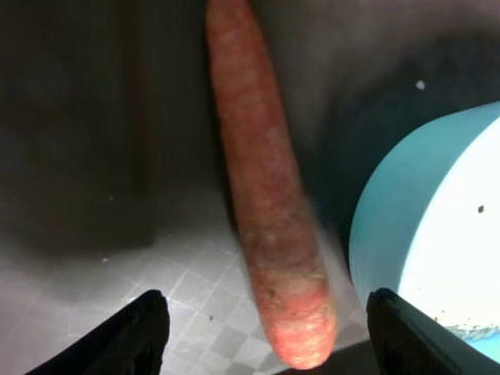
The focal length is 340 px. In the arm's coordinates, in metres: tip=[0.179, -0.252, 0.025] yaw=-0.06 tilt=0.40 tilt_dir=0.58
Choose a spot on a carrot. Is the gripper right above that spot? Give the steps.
Carrot: at (273, 214)
Spot straight below the gripper: (245, 279)
Error right in the image ≈ 0.007 m
Error up in the image ≈ 0.023 m
Image right, in the arm's axes = (cos(yaw), sin(yaw)) = (cos(-0.06), sin(-0.06)) = (0.998, -0.060)
Image up, in the arm's axes = (-sin(yaw), cos(yaw)) = (0.060, 0.998)
Move = error right × image right + error up × image up = 0.007 × (0.998, -0.060) + 0.023 × (0.060, 0.998) = (0.008, 0.023) m
Target = tip + move = (0.179, -0.252) + (0.008, 0.023) = (0.187, -0.229) m
Length of the move = √(0.008² + 0.023²) = 0.024 m
Lined up (within 0.02 m)? 0.024 ≥ 0.02, so no
